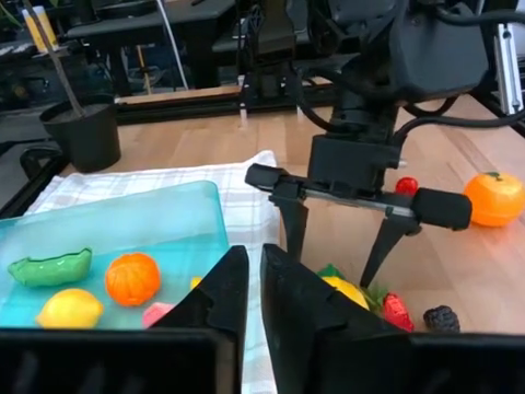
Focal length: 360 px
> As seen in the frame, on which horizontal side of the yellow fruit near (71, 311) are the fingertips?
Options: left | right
right
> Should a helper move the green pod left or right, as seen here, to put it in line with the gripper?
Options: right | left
right
